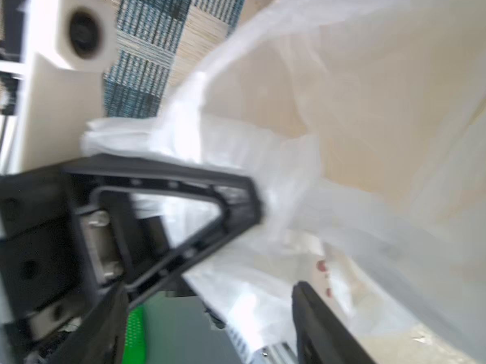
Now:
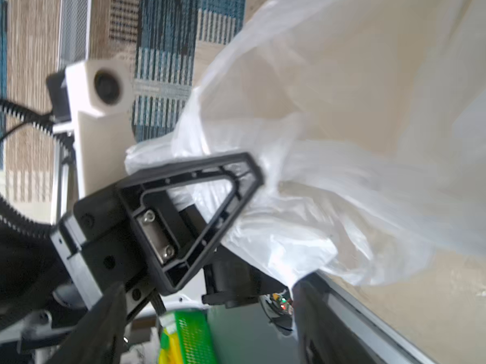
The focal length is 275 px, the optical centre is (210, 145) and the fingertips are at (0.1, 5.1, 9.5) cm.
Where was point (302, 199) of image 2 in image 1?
[301, 253]
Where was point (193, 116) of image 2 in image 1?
[189, 108]
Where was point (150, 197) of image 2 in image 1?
[107, 196]
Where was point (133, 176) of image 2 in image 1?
[90, 160]
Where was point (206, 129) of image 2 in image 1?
[204, 130]
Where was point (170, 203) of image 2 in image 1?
[130, 207]
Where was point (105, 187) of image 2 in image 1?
[48, 165]
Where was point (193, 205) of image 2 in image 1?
[159, 217]
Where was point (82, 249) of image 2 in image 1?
out of view
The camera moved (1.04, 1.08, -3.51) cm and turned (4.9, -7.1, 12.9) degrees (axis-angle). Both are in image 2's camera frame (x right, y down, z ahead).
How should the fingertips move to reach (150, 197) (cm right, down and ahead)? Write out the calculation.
Same point in image 1: (107, 196)
Lens distortion: small
Without the rotation = (107, 196) rotated by (-4.9, 7.1, -12.9) degrees = (158, 236)
Shift in y = 236 − 197 = 39 px
Pixels from centre = 236 − 145 = 91 px
Depth = (focal length × move down − pixels from centre × move ahead) / shift = (275 × 1.08 − 91 × (-3.51)) / 39 = (297 − (-319.41)) / 39 = 616.41 / 39 = 15.8 cm
Right of the camera ≈ -3.4 cm
Down from the camera ≈ 2.8 cm
Offset = (right, down, depth) − fingertips = (-3.4, 2.8, 15.8) − (0.1, 5.1, 9.5) = (-3.5, -2.3, 6.3) cm
If I closed now, would that point be between the fingertips? no
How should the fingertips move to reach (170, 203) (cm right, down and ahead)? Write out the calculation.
Same point in image 1: (130, 207)
Lens distortion: small
Without the rotation = (130, 207) rotated by (-4.9, 7.1, -12.9) degrees = (182, 243)
Shift in y = 243 − 203 = 40 px
Pixels from centre = 243 − 145 = 98 px
Depth = (focal length × move down − pixels from centre × move ahead) / shift = (275 × 1.08 − 98 × (-3.51)) / 40 = (297 − (-343.98)) / 40 = 640.98 / 40 = 16.0 cm
Right of the camera ≈ -2.3 cm
Down from the camera ≈ 3.2 cm
Offset = (right, down, depth) − fingertips = (-2.3, 3.2, 16.0) − (0.1, 5.1, 9.5) = (-2.4, -1.9, 6.5) cm
If I closed now, would that point be between the fingertips? no
